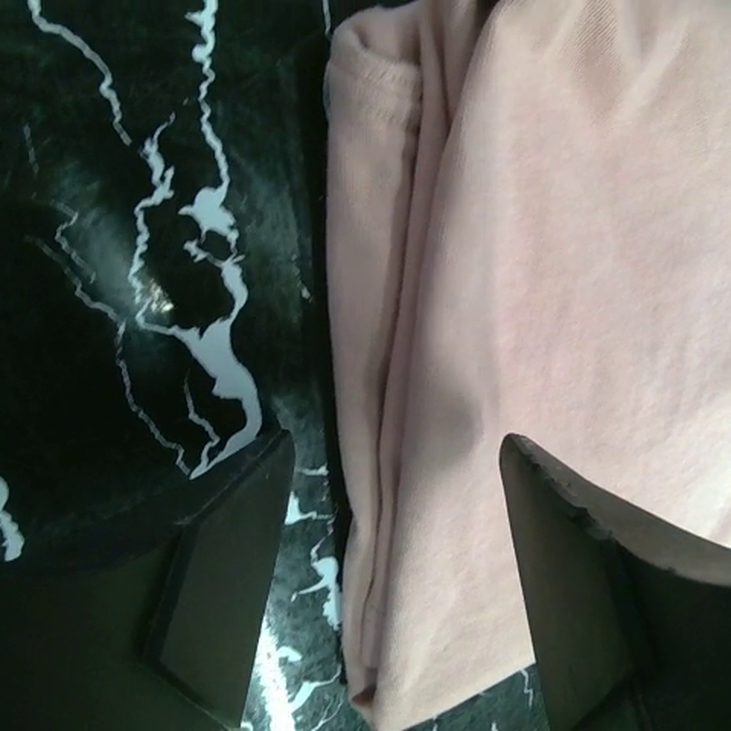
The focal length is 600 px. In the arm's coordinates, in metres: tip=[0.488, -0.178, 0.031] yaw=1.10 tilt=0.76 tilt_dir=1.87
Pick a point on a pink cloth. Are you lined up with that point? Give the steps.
Pink cloth: at (605, 224)
Where the gripper would land if lowered vertically: (390, 446)
Offset right in the picture: about 0.065 m
Offset up in the picture: about 0.052 m
Picture right, in the arm's axes = (cos(yaw), sin(yaw)) = (cos(1.10), sin(1.10)) = (0.454, 0.891)
Picture up, in the arm's axes = (-sin(yaw), cos(yaw)) = (-0.891, 0.454)
Move = offset right * picture right + offset up * picture up = 0.065 * (0.454, 0.891) + 0.052 * (-0.891, 0.454) = (-0.017, 0.082) m
New position = tip + move = (0.488, -0.178) + (-0.017, 0.082) = (0.471, -0.096) m
Length of the move = sqrt((-0.017)^2 + 0.082^2) = 0.084 m
Lined up (within 0.02 m)? 0.084 >= 0.02, so no
